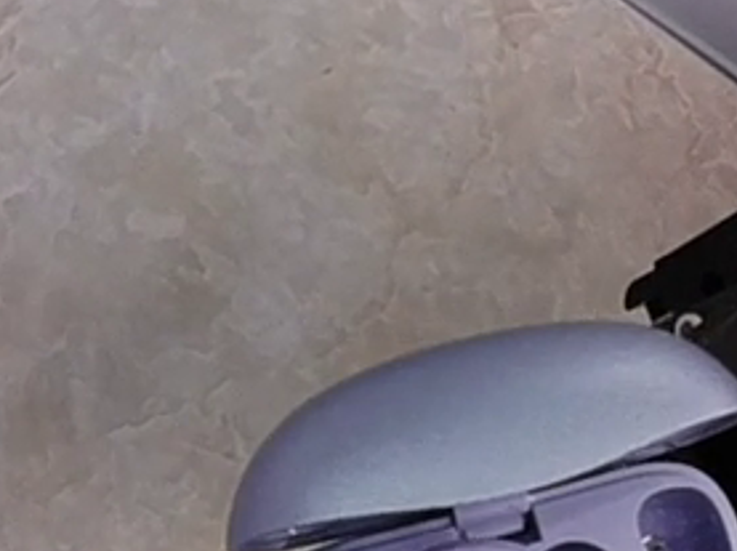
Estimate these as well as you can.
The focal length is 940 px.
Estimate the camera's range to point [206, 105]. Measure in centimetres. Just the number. 43.5
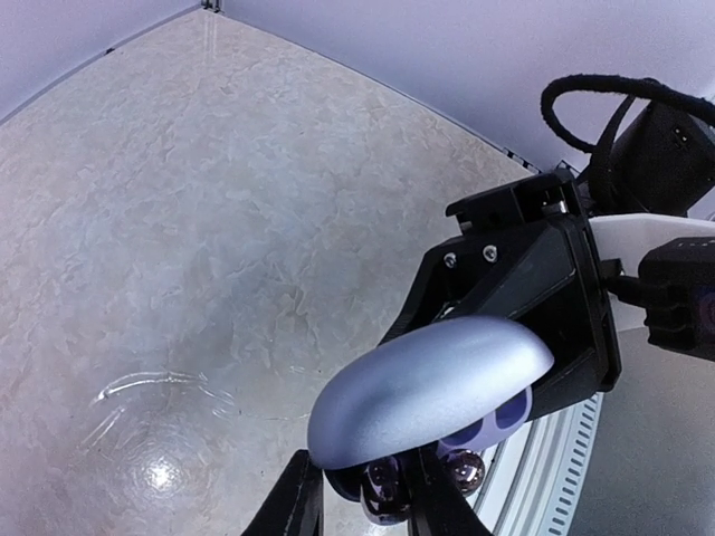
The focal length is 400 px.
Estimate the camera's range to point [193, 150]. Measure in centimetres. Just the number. 41.0
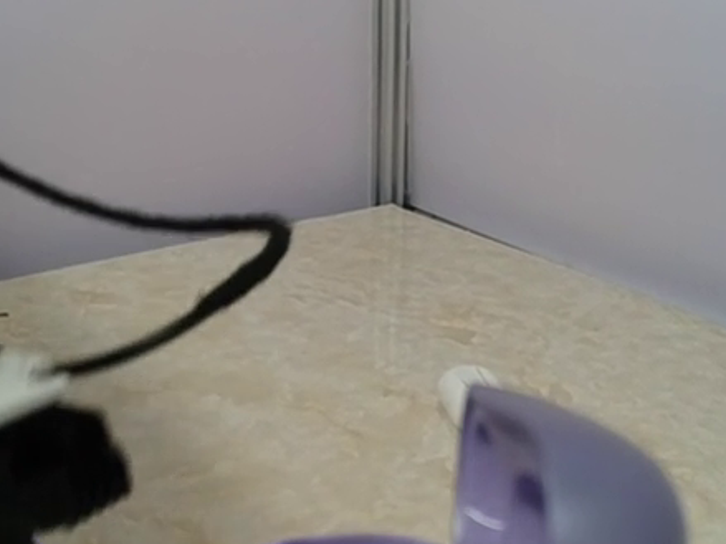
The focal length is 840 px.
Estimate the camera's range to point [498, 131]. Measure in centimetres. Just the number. 90.0
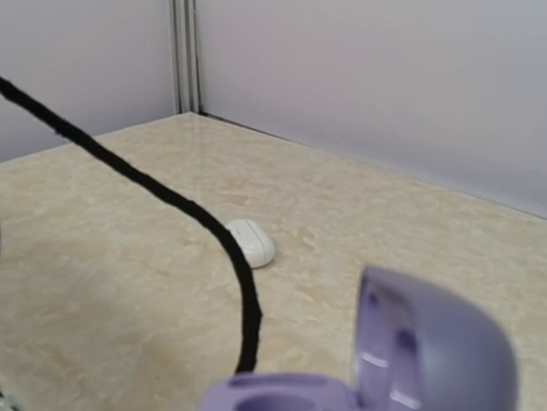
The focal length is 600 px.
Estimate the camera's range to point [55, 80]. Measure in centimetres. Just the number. 86.3
